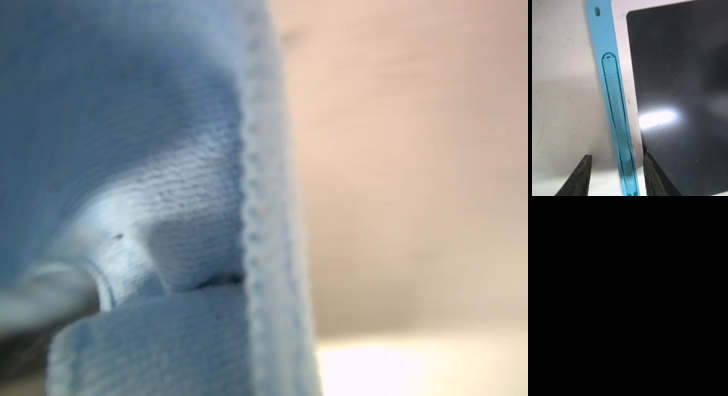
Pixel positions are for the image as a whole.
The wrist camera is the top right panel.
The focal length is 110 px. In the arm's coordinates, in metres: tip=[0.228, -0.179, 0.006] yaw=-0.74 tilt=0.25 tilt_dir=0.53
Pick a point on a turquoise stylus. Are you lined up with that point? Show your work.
Turquoise stylus: pixel (612, 81)
Where the gripper would land: (617, 158)
Gap right in the image ≈ -0.003 m
Gap up in the image ≈ 0.062 m
Image right, in the arm's axes = (cos(yaw), sin(yaw)) = (cos(-0.74), sin(-0.74)) = (0.738, -0.674)
Image up, in the arm's axes = (-sin(yaw), cos(yaw)) = (0.674, 0.738)
Move = gap right × image right + gap up × image up = -0.003 × (0.738, -0.674) + 0.062 × (0.674, 0.738) = (0.040, 0.048) m
New position = tip + move = (0.228, -0.179) + (0.040, 0.048) = (0.268, -0.131) m
Length of the move = √(0.040² + 0.048²) = 0.062 m
Lined up (within 0.02 m)? 0.062 ≥ 0.02, so no
